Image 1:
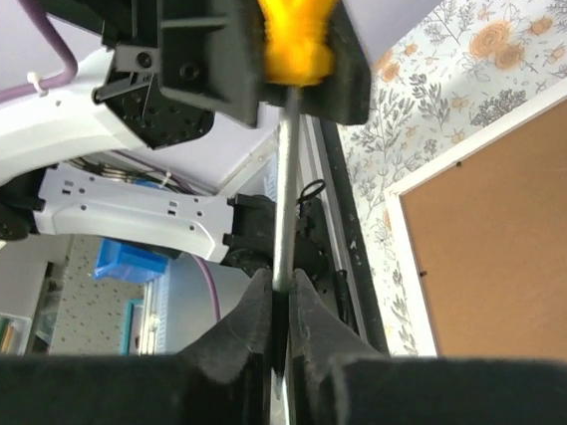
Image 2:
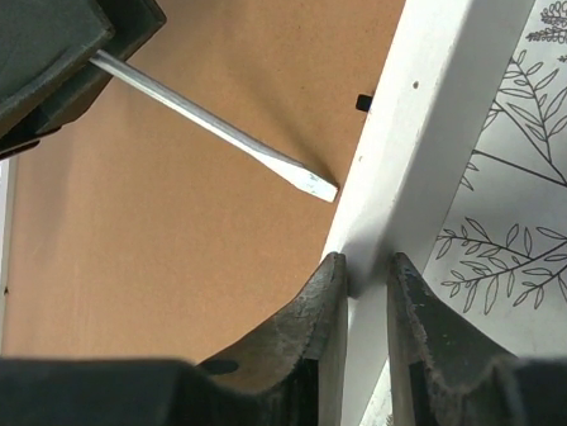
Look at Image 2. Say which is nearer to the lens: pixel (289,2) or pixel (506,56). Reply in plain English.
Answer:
Pixel (506,56) is the nearer one.
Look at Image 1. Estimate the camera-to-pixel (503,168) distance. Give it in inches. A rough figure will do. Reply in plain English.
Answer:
Looks like 16 in.
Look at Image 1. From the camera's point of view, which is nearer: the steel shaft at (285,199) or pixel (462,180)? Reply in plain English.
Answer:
The steel shaft at (285,199) is closer to the camera.
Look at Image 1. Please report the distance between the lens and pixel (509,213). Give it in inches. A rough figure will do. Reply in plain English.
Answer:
Around 15 in.
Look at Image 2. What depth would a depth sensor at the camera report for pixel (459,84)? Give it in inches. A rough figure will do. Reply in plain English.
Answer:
That's 5 in.
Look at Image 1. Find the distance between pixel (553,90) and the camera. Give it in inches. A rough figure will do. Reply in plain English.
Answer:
I'd estimate 15 in.
